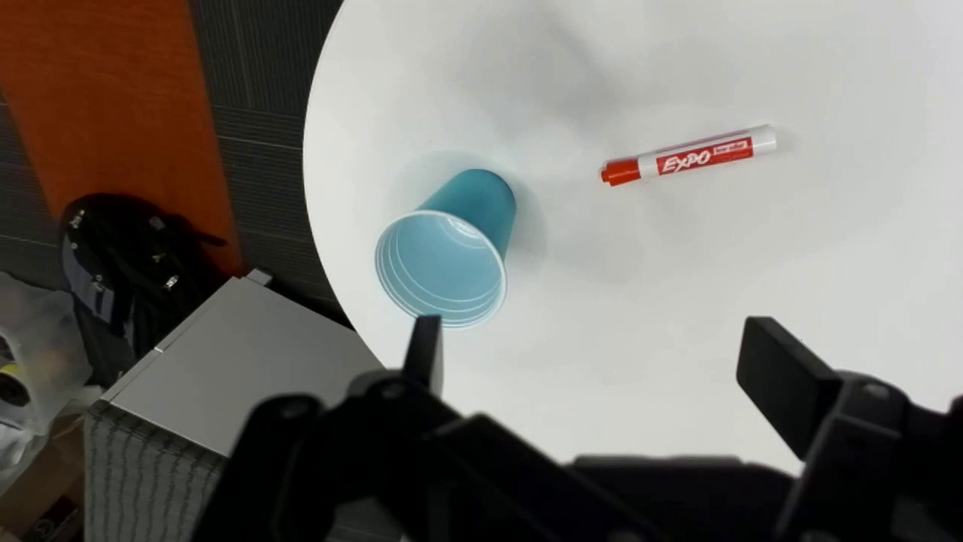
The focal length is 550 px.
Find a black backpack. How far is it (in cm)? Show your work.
Location: (141, 273)
Opposite edges: (86, 312), (171, 214)
Apparent size = √((171 - 86)² + (312 - 214)²) = 130 px
True size ≈ 33.7 cm
Distance = focal length × true size / apparent size = 550 × 33.7 / 130 = 142.6 cm
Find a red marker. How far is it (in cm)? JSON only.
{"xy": [737, 145], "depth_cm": 38.5}
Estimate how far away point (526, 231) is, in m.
0.474
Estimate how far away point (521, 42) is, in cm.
39.2
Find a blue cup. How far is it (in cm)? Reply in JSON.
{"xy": [442, 245], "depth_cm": 45.6}
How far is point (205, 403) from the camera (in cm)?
109.3
